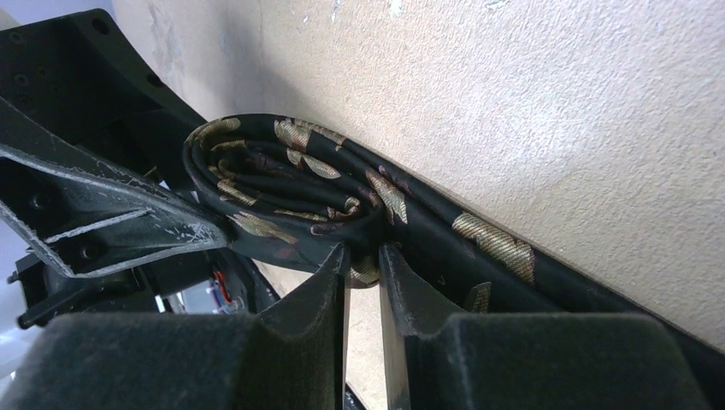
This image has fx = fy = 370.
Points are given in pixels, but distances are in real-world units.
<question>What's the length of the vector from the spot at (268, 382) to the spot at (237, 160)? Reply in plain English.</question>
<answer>The actual distance between the spot at (268, 382) and the spot at (237, 160) is close to 5.6 inches.</answer>
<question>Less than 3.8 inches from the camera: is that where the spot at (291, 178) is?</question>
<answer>no</answer>
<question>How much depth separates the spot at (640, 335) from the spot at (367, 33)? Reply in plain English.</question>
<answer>Seen from the camera, the spot at (367, 33) lies further off than the spot at (640, 335) by about 3.7 inches.</answer>
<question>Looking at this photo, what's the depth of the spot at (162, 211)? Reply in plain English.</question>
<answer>In this image, the depth of the spot at (162, 211) is roughly 6.1 inches.</answer>
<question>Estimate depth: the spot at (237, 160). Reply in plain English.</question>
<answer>Seen from the camera, the spot at (237, 160) lies at a depth of 6.6 inches.</answer>
